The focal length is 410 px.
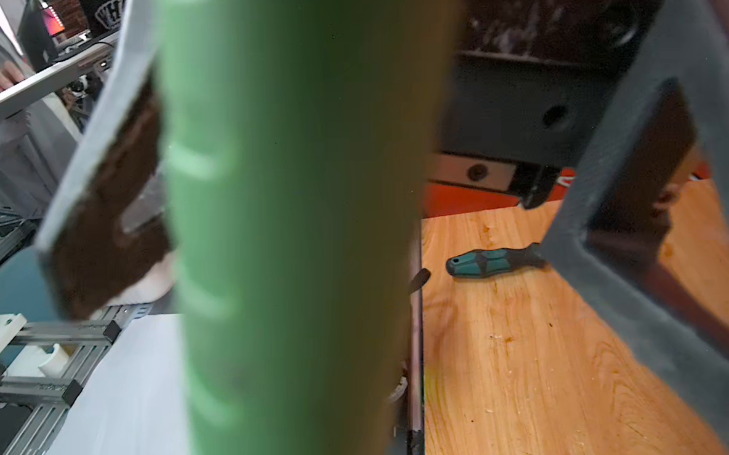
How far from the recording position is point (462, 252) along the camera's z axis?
618 millimetres

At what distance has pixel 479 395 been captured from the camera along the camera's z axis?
461 millimetres

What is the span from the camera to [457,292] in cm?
56.8

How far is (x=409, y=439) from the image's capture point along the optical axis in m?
0.441

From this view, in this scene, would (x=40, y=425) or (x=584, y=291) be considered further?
(x=40, y=425)

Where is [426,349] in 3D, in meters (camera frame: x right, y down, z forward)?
(0.065, 0.131, 0.514)

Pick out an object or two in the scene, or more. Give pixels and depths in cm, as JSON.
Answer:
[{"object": "teal-handled screwdriver", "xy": [493, 261], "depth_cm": 56.4}]

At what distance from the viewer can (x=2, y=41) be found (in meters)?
0.818

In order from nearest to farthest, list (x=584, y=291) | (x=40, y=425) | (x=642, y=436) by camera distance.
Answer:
(x=584, y=291) → (x=642, y=436) → (x=40, y=425)

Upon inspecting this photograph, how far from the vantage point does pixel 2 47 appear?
0.802m

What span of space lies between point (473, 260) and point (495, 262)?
26 millimetres

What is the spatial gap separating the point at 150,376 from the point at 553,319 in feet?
1.730

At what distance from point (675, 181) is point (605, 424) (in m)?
0.384

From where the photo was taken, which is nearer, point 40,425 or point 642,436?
point 642,436

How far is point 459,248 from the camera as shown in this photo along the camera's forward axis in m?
0.625

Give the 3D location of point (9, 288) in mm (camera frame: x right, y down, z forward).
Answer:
(-926, 155, 918)

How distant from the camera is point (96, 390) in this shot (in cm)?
57.2

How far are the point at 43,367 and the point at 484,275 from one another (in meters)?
0.706
